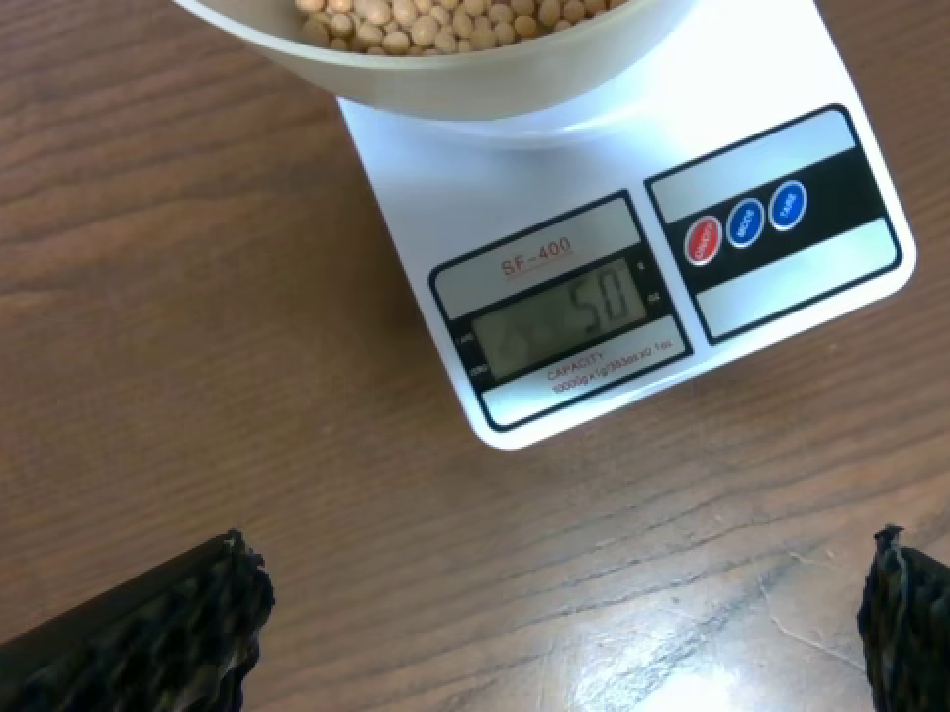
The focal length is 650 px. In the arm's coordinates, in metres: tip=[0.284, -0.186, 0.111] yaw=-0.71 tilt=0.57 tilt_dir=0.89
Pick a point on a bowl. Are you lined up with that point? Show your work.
Bowl: pixel (499, 82)
Where the gripper would land: (572, 498)
Error right in the image ≈ -0.014 m
Error up in the image ≈ 0.092 m
Image right, in the arm's axes = (cos(yaw), sin(yaw)) = (cos(-0.71), sin(-0.71)) = (0.758, -0.652)
Image up, in the arm's axes = (-sin(yaw), cos(yaw)) = (0.652, 0.758)
Move = error right × image right + error up × image up = -0.014 × (0.758, -0.652) + 0.092 × (0.652, 0.758) = (0.049, 0.079) m
New position = tip + move = (0.284, -0.186) + (0.049, 0.079) = (0.333, -0.107) m
Distance to move = √(0.049² + 0.079²) = 0.093 m
Lined up (within 0.02 m)? 0.093 ≥ 0.02, so no
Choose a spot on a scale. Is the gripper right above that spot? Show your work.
Scale: pixel (650, 226)
Where the gripper would land: (572, 498)
Error right in the image ≈ 0.023 m
Error up in the image ≈ 0.085 m
Image right, in the arm's axes = (cos(yaw), sin(yaw)) = (cos(-0.71), sin(-0.71)) = (0.758, -0.652)
Image up, in the arm's axes = (-sin(yaw), cos(yaw)) = (0.652, 0.758)
Move = error right × image right + error up × image up = 0.023 × (0.758, -0.652) + 0.085 × (0.652, 0.758) = (0.073, 0.049) m
New position = tip + move = (0.284, -0.186) + (0.073, 0.049) = (0.357, -0.137) m
Distance to move = √(0.073² + 0.049²) = 0.088 m
Lined up (within 0.02 m)? 0.088 ≥ 0.02, so no
